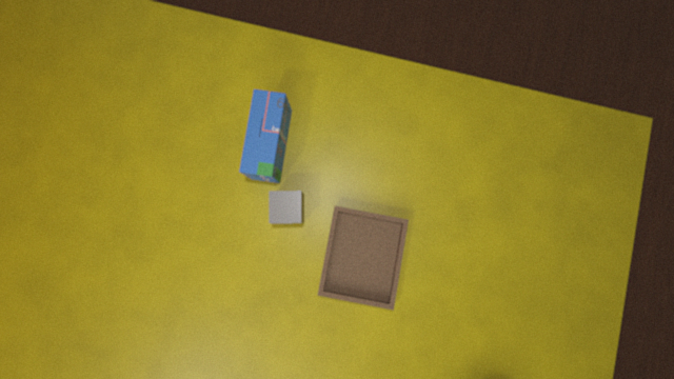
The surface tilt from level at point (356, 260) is 0°.
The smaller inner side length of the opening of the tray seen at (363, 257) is 9 cm.
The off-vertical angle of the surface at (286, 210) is 90°.
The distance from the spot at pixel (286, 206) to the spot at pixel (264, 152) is 8 cm.
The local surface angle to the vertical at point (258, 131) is 90°.
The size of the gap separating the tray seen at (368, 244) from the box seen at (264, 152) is 8 cm.
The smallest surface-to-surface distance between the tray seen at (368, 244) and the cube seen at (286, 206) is 4 cm.
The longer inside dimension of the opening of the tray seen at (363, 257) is 11 cm.
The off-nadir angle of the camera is 6°.
